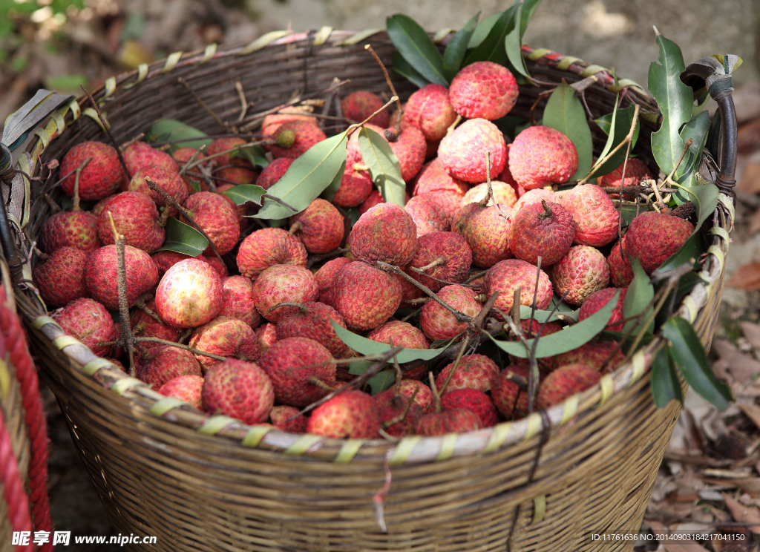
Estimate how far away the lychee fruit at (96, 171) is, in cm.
63.6
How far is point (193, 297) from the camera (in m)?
0.590
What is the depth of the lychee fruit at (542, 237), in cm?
60.3
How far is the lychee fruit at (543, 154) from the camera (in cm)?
64.0
